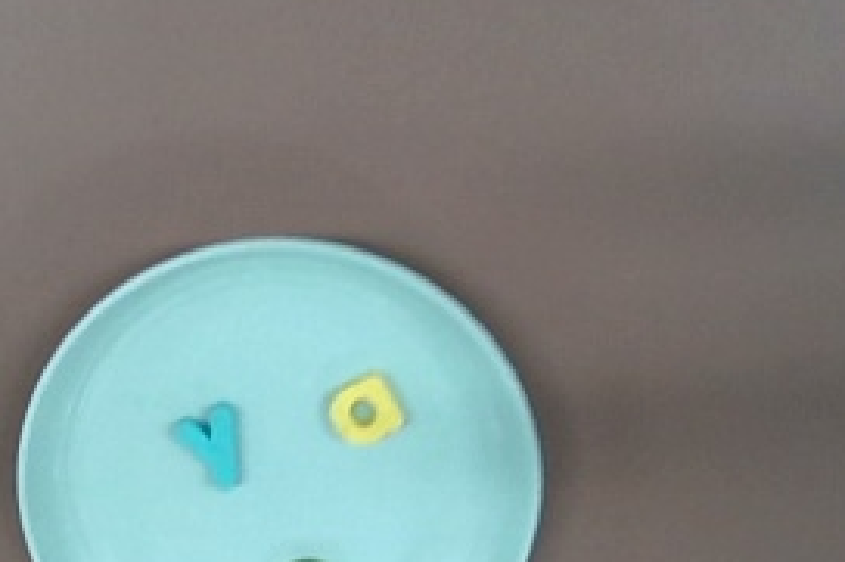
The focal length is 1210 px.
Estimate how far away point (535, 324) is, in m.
0.46
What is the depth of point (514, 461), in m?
0.46
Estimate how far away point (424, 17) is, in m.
0.43
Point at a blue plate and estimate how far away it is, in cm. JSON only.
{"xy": [281, 454], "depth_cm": 47.5}
